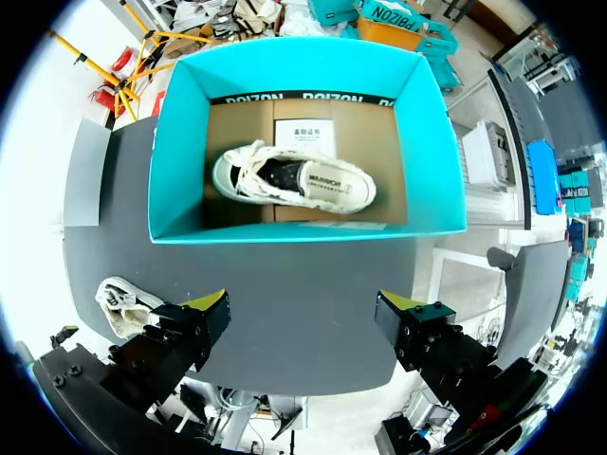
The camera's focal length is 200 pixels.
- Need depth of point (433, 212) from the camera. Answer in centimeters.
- 26.4cm
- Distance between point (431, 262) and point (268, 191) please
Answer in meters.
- 0.494m
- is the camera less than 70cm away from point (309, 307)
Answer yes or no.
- yes
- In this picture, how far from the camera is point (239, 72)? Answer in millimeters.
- 254mm
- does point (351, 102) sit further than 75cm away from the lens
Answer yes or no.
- no
